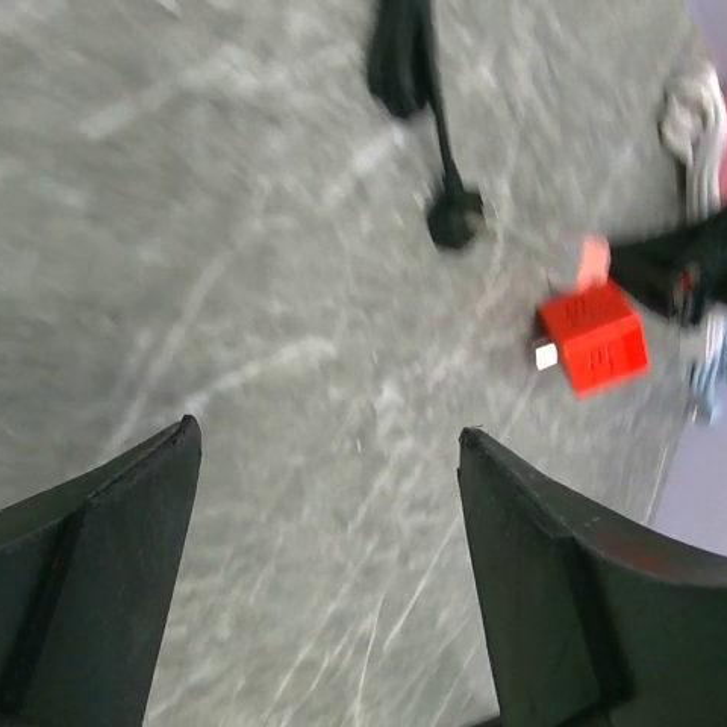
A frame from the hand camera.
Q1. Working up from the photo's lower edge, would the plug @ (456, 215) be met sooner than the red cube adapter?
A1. no

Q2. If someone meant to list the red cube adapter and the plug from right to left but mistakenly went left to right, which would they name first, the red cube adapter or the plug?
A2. the plug

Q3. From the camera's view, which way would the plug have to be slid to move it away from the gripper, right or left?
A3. right

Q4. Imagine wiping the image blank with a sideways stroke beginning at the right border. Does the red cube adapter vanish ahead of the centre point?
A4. yes

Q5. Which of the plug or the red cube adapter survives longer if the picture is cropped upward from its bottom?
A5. the plug

